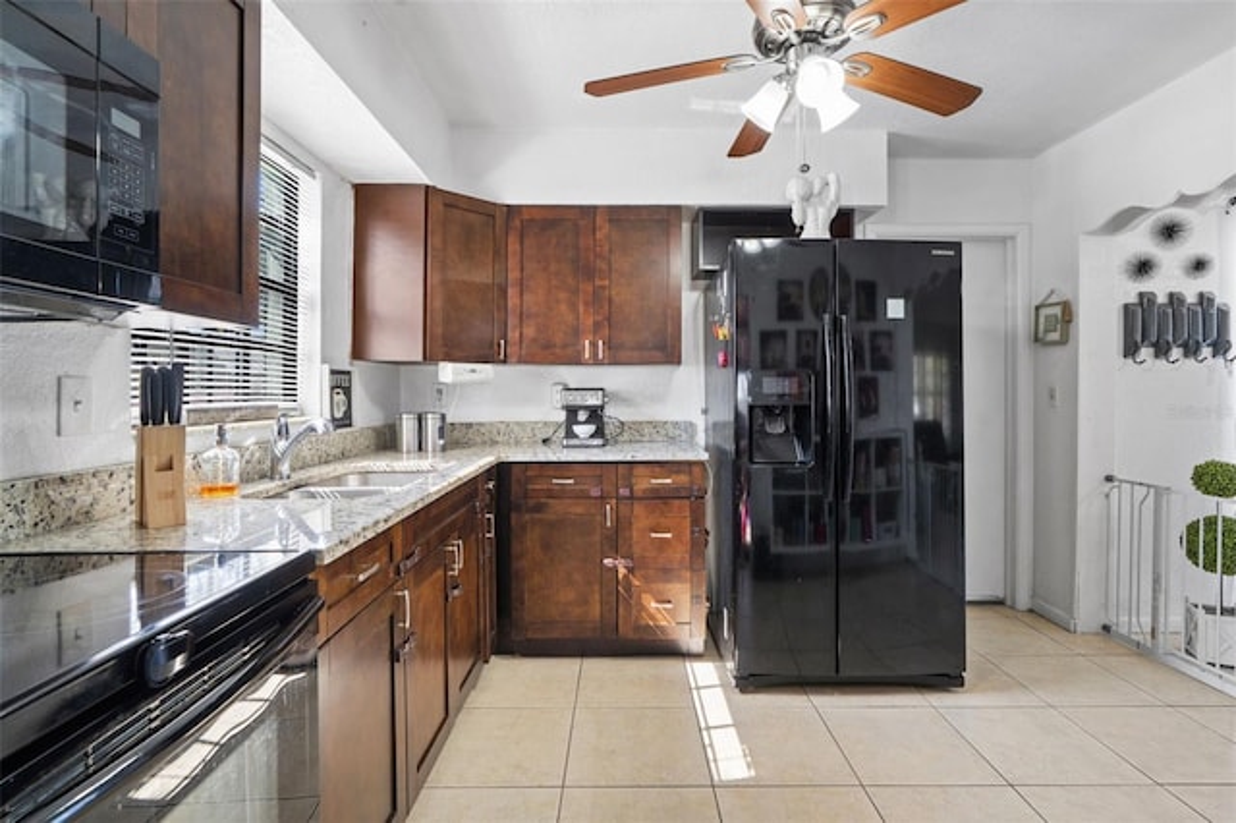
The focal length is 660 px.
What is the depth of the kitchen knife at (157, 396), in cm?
150.1
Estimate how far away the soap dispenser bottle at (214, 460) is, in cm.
181.7
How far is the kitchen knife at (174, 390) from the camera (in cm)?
153.2
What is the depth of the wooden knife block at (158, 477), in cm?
146.0
